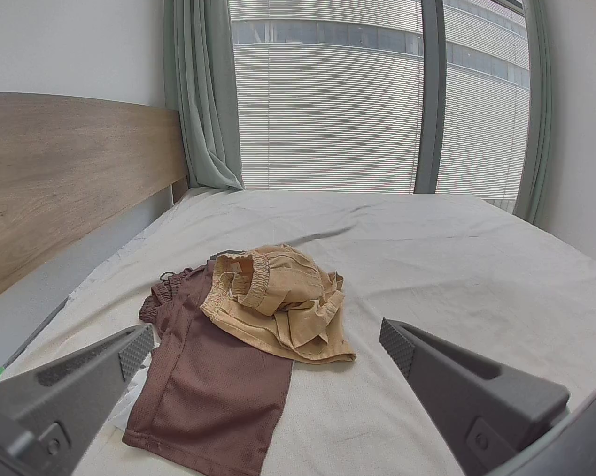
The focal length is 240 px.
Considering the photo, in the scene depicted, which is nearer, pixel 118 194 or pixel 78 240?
pixel 78 240

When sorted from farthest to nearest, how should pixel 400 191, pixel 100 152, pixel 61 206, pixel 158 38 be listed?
pixel 400 191 > pixel 158 38 > pixel 100 152 > pixel 61 206

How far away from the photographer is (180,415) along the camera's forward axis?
0.260m

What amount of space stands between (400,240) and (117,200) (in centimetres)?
100.6

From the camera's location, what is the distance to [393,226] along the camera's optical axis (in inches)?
38.97

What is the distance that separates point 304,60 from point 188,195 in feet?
3.490

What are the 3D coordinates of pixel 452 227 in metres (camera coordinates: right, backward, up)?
(0.692, -1.005, 0.032)

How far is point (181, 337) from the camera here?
14.17 inches

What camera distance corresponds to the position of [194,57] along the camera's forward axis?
1011 millimetres

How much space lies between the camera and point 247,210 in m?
1.081

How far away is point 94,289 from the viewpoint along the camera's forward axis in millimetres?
462

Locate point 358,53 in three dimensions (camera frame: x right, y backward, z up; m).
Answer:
(0.420, -1.257, 1.133)

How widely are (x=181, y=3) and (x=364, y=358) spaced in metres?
1.714

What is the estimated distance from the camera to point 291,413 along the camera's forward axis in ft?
1.054

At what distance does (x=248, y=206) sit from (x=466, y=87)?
1685mm

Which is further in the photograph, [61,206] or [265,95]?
[265,95]

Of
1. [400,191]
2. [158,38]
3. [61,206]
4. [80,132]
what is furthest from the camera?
[400,191]

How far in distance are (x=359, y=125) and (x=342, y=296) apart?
1282mm

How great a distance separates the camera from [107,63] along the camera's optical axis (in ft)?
1.789

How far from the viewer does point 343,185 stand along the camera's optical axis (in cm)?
157.6

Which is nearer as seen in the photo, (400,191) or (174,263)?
(174,263)

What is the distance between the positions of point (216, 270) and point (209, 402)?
0.289 meters

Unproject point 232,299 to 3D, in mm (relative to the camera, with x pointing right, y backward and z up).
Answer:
(-119, -439, -117)
